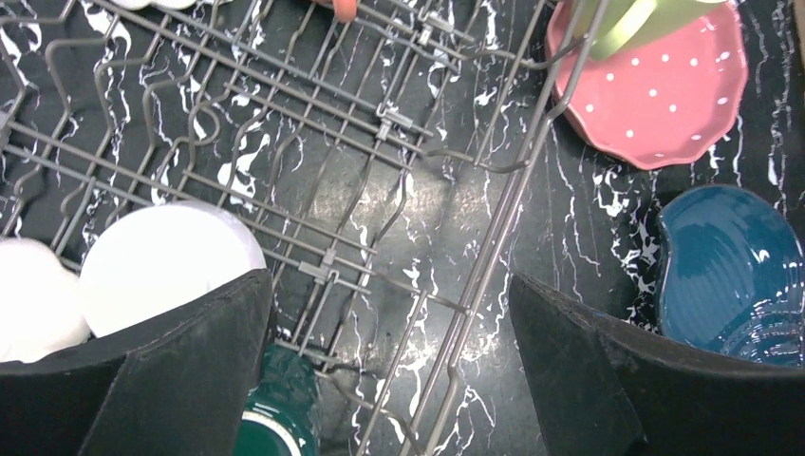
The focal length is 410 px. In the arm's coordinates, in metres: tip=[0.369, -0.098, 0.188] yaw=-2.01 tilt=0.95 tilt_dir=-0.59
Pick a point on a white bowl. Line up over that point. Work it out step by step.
White bowl: pixel (177, 249)
Going straight down, the gripper lands at: (347, 268)
Offset right in the image ≈ -0.103 m
Offset up in the image ≈ 0.013 m
Image right, in the arm's axes = (cos(yaw), sin(yaw)) = (cos(-2.01), sin(-2.01)) = (-0.425, -0.905)
Image up, in the arm's axes = (-sin(yaw), cos(yaw)) = (0.905, -0.425)
Move = offset right × image right + offset up × image up = -0.103 × (-0.425, -0.905) + 0.013 × (0.905, -0.425) = (0.056, 0.088) m
New position = tip + move = (0.369, -0.098) + (0.056, 0.088) = (0.425, -0.010) m
Distance to move = √(0.056² + 0.088²) = 0.104 m
Lined up before moving (within 0.02 m)? 0.104 ≥ 0.02, so no
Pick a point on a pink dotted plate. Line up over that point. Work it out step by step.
Pink dotted plate: pixel (652, 111)
Going straight down, the gripper lands at: (347, 268)
Offset right in the image ≈ 0.268 m
Offset up in the image ≈ 0.137 m
Image right, in the arm's axes = (cos(yaw), sin(yaw)) = (cos(-2.01), sin(-2.01)) = (-0.425, -0.905)
Image up, in the arm's axes = (-sin(yaw), cos(yaw)) = (0.905, -0.425)
Move = offset right × image right + offset up × image up = 0.268 × (-0.425, -0.905) + 0.137 × (0.905, -0.425) = (0.010, -0.301) m
New position = tip + move = (0.369, -0.098) + (0.010, -0.301) = (0.379, -0.399) m
Distance to move = √(0.010² + (-0.301)²) = 0.301 m
Lined up before moving (within 0.02 m)? 0.301 ≥ 0.02, so no
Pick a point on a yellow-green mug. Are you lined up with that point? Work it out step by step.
Yellow-green mug: pixel (638, 21)
Going straight down, the gripper lands at: (347, 268)
Offset right in the image ≈ 0.175 m
Offset up in the image ≈ 0.159 m
Image right, in the arm's axes = (cos(yaw), sin(yaw)) = (cos(-2.01), sin(-2.01)) = (-0.425, -0.905)
Image up, in the arm's axes = (-sin(yaw), cos(yaw)) = (0.905, -0.425)
Move = offset right × image right + offset up × image up = 0.175 × (-0.425, -0.905) + 0.159 × (0.905, -0.425) = (0.070, -0.226) m
New position = tip + move = (0.369, -0.098) + (0.070, -0.226) = (0.439, -0.324) m
Distance to move = √(0.070² + (-0.226)²) = 0.237 m
Lined up (within 0.02 m)? 0.237 ≥ 0.02, so no
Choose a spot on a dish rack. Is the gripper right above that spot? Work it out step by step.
Dish rack: pixel (241, 68)
Going straight down, the gripper lands at: (347, 268)
Offset right in the image ≈ -0.077 m
Offset up in the image ≈ 0.144 m
Image right, in the arm's axes = (cos(yaw), sin(yaw)) = (cos(-2.01), sin(-2.01)) = (-0.425, -0.905)
Image up, in the arm's axes = (-sin(yaw), cos(yaw)) = (0.905, -0.425)
Move = offset right × image right + offset up × image up = -0.077 × (-0.425, -0.905) + 0.144 × (0.905, -0.425) = (0.163, 0.008) m
New position = tip + move = (0.369, -0.098) + (0.163, 0.008) = (0.532, -0.090) m
Distance to move = √(0.163² + 0.008²) = 0.163 m
Lined up (within 0.02 m)? 0.163 ≥ 0.02, so no
